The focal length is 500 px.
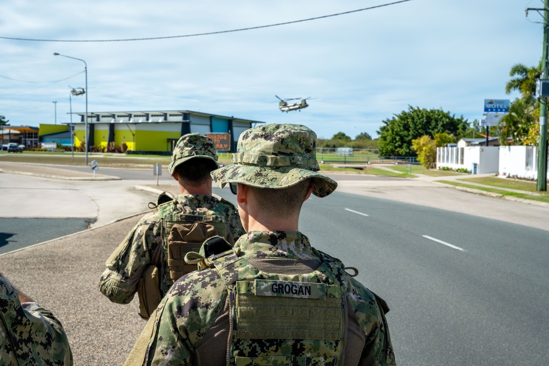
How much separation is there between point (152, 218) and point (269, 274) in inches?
64.2

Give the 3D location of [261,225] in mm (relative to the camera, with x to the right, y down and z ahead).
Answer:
(-50, 163, 1934)

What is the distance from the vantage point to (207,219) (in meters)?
3.31

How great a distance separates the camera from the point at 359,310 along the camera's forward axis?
1.92 metres

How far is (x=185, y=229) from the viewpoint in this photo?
3150mm

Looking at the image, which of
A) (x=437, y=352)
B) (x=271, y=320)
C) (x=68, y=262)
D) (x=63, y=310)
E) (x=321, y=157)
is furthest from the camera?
(x=321, y=157)

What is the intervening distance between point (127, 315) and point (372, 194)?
18361 mm

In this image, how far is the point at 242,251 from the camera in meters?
1.91

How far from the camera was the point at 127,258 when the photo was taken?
3205mm

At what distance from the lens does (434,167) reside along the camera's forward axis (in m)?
54.2

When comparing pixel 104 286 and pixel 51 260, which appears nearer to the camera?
pixel 104 286

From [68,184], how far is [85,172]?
1083 cm

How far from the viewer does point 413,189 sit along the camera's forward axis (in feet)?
87.4

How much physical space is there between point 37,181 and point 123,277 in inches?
962

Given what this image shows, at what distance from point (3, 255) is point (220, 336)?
24.9 ft

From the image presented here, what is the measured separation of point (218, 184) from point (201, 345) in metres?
0.64

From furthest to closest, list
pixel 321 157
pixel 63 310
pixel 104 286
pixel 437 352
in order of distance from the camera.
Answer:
1. pixel 321 157
2. pixel 63 310
3. pixel 437 352
4. pixel 104 286

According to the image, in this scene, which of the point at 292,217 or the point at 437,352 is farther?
the point at 437,352

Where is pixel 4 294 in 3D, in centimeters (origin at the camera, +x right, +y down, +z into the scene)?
(-87, 36, 161)

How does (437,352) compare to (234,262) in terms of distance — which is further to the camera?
(437,352)

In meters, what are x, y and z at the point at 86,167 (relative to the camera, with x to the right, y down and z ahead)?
(-16.35, -1.34, 43.62)

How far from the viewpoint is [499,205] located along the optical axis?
60.8 feet

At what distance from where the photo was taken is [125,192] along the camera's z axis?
67.2ft
